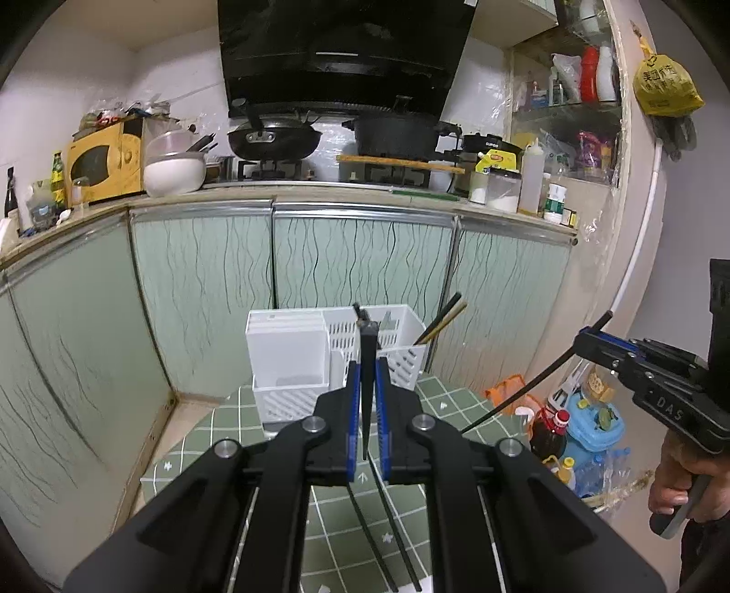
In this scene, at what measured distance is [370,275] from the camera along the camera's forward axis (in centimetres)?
70.9

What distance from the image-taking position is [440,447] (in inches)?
2.56

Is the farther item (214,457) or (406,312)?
(406,312)

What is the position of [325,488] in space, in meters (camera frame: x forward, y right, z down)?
(0.320, -0.053, 0.255)

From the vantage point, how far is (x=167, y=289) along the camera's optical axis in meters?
0.669

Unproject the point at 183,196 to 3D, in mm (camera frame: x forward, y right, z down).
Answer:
(565, -456, -267)

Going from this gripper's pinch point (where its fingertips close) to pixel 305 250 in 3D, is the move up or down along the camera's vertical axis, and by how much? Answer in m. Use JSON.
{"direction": "up", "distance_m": 0.160}

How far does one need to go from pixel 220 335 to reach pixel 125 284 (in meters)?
0.341

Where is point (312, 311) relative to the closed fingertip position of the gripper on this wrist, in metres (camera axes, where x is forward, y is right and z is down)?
(0.262, -0.073, -0.022)

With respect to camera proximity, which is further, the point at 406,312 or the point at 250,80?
the point at 250,80

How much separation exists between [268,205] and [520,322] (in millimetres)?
810

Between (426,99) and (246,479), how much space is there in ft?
4.005

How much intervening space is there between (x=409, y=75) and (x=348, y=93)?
0.253m

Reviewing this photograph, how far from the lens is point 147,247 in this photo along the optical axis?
23.82 inches

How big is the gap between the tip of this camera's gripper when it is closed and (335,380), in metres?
0.256

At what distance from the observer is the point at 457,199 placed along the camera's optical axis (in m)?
0.725

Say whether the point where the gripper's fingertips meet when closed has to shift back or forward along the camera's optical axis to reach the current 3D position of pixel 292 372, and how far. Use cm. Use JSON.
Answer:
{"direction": "forward", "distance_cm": 23.3}

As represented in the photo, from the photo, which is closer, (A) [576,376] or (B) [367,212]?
(B) [367,212]

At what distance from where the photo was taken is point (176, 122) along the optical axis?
0.808m

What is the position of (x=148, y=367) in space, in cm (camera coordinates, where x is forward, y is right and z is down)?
(70.3, -71.1, 21.4)

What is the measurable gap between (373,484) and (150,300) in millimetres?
793

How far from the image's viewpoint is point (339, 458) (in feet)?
0.214

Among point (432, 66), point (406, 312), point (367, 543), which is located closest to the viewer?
point (367, 543)

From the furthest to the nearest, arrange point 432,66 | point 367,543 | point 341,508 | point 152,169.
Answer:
point 432,66 → point 152,169 → point 341,508 → point 367,543

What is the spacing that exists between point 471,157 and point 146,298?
120.9cm

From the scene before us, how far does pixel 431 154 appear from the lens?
81.0 centimetres

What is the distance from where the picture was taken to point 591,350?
0.151m
